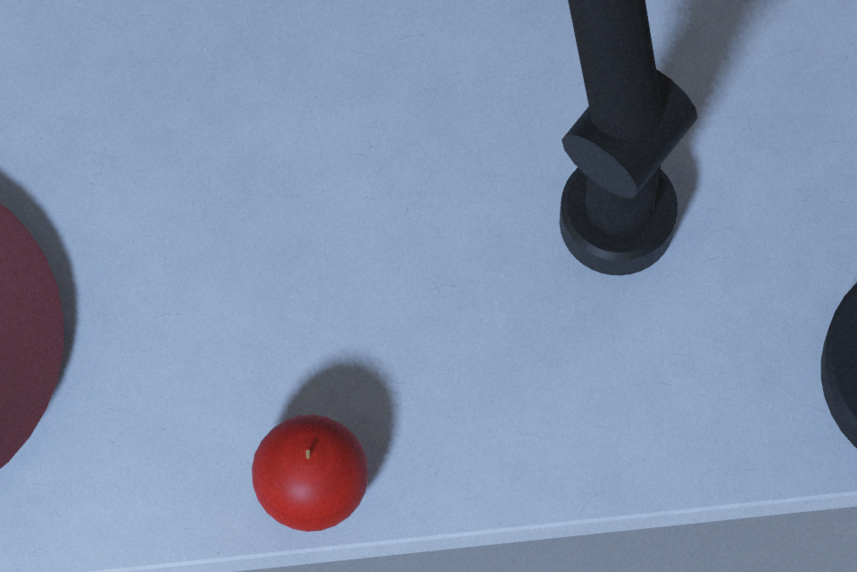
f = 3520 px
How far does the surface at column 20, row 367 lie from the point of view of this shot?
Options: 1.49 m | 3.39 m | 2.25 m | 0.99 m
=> 2.25 m
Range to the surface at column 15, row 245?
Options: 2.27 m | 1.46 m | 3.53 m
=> 2.27 m
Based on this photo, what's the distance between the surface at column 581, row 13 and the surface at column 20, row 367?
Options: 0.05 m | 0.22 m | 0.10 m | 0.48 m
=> 0.48 m
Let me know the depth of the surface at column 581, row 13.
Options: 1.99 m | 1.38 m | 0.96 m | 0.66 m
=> 1.99 m
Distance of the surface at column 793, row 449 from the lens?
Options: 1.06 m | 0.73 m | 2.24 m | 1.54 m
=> 2.24 m
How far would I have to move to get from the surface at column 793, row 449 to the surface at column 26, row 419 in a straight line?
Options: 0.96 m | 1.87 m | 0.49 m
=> 0.49 m
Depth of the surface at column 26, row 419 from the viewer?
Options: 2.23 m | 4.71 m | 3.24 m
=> 2.23 m
